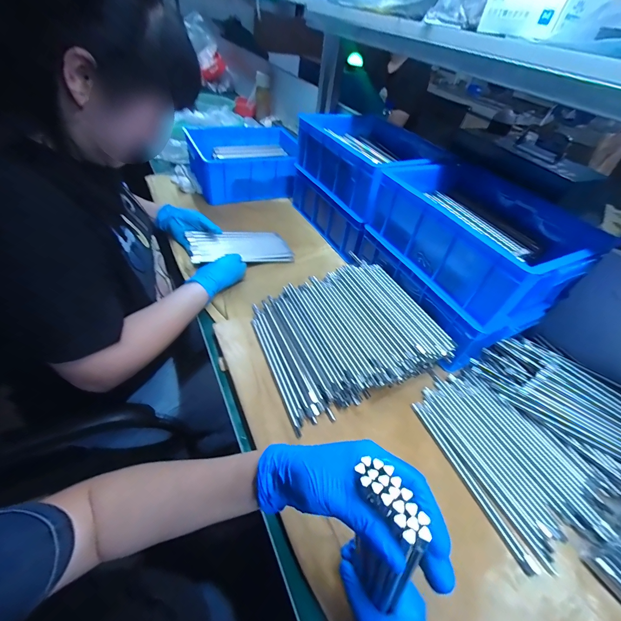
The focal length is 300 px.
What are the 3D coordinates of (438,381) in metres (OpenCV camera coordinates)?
(0.233, 0.129, 0.553)

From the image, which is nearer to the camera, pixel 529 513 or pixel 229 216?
pixel 529 513

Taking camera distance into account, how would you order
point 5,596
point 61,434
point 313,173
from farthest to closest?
1. point 313,173
2. point 61,434
3. point 5,596

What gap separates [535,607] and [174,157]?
1274 mm

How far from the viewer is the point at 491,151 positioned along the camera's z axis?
0.78 m

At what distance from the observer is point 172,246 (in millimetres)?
712

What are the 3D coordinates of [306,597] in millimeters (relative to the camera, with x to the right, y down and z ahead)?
(-4, 318, 336)

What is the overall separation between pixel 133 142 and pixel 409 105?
159.4cm

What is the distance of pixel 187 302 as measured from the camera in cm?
53.9

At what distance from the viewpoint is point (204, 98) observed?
1.43 metres

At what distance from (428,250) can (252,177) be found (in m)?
0.58

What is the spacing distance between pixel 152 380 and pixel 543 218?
86.4 cm

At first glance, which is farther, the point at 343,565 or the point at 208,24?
the point at 208,24

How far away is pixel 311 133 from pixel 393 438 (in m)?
0.72

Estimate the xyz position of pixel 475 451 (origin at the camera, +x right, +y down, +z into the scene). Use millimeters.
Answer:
(255, 218, 471)

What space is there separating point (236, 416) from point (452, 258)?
42.8cm

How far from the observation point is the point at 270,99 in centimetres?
139.6

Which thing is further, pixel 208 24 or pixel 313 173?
pixel 208 24

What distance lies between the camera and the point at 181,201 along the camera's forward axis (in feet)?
2.85

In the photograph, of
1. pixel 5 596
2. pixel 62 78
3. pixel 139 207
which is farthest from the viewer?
pixel 139 207

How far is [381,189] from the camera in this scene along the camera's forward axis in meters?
0.60

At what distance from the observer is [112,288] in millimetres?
724

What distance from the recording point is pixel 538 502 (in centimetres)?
42.4
